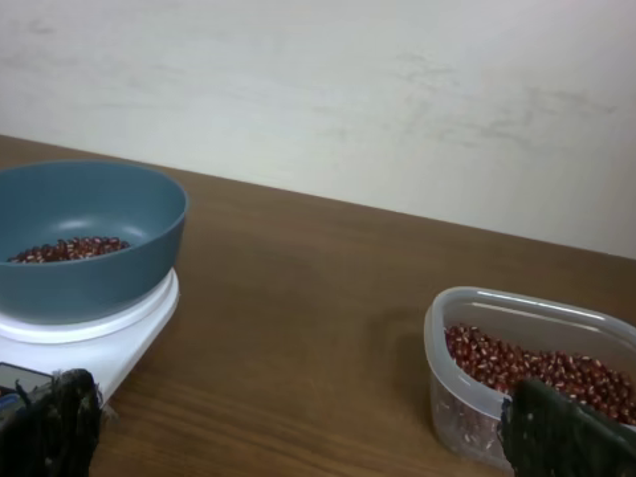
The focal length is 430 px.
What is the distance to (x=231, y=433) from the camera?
279 mm

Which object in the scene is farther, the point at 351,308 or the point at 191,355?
the point at 351,308

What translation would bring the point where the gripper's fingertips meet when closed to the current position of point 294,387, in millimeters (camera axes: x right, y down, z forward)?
(-15, 77, 226)

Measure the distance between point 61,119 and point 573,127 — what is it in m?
0.741

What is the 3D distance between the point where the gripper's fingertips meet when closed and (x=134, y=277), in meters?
0.229

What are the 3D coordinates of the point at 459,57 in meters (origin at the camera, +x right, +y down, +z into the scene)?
(0.173, -0.221, 0.527)

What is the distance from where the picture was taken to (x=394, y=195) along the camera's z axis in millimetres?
622

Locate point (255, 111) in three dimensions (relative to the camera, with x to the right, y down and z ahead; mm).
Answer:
(-89, -180, 608)

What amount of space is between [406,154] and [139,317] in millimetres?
412

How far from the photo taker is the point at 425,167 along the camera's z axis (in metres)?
0.596

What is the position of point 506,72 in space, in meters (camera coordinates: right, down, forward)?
(0.229, -0.202, 0.523)

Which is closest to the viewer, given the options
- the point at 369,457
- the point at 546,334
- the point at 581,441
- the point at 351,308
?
the point at 581,441

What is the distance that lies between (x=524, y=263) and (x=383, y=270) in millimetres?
195

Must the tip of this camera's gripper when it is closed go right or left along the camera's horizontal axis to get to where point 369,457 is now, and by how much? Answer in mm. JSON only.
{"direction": "right", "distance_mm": 36}

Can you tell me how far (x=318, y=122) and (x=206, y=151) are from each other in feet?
0.597

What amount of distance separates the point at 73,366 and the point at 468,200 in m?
0.512

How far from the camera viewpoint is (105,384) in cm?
27.5

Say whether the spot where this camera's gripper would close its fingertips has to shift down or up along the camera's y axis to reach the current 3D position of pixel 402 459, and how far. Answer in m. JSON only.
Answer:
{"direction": "down", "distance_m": 0.109}

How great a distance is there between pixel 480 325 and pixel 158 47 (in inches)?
21.58

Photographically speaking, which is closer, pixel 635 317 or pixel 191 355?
pixel 191 355

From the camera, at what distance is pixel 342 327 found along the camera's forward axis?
388 mm

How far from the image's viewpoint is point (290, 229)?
0.543 metres

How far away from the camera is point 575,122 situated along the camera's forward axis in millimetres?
533

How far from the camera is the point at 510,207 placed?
597 millimetres

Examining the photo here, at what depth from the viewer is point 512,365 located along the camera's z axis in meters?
0.307

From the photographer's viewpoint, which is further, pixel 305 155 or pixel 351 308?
pixel 305 155

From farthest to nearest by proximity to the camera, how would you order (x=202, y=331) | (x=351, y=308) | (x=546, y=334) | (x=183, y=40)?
(x=183, y=40) > (x=351, y=308) > (x=202, y=331) > (x=546, y=334)
